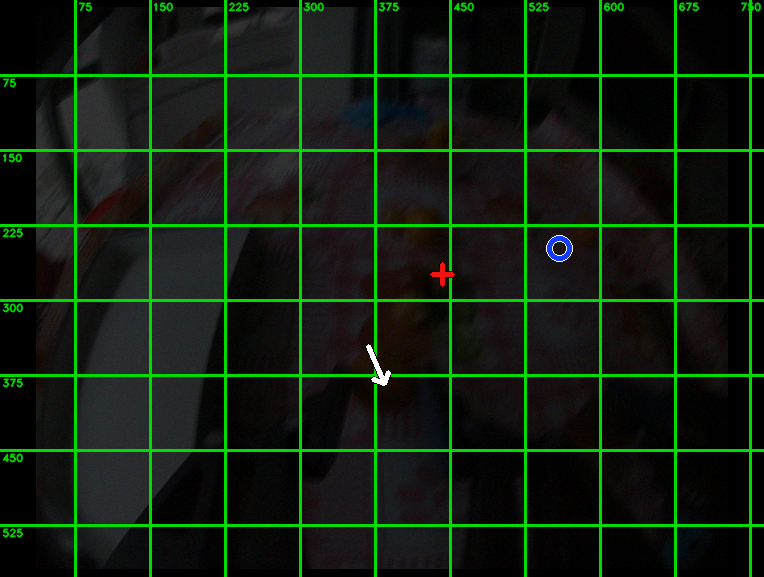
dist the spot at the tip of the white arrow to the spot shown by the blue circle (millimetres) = 241
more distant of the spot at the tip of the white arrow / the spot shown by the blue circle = spot shown by the blue circle
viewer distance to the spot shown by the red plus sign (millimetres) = 174
